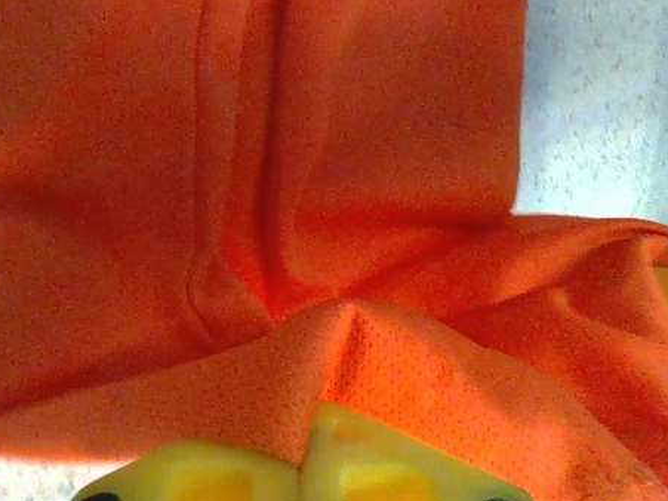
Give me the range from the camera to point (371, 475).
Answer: Somewhere near 0.073 m.
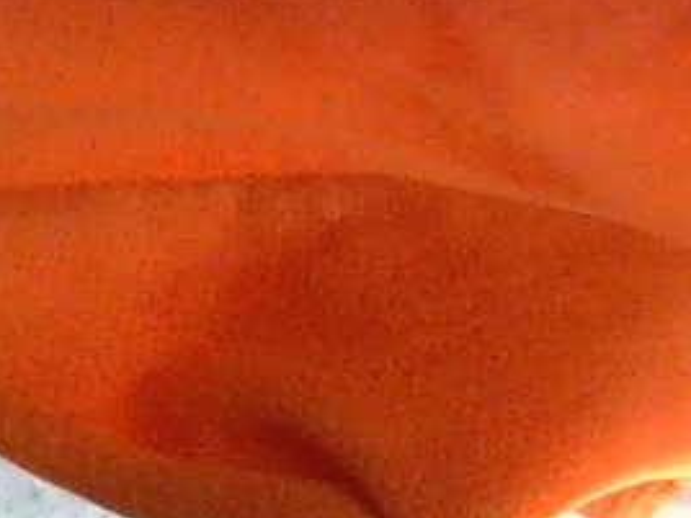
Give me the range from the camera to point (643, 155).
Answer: Somewhere near 0.213 m.
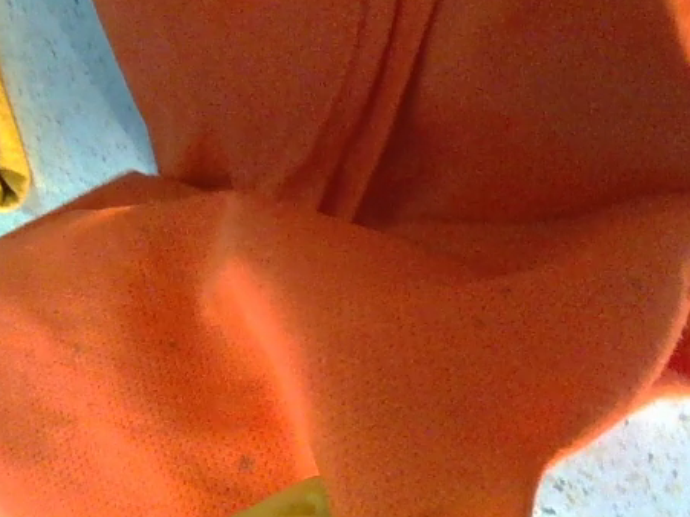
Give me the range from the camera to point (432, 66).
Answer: Somewhere near 0.178 m.
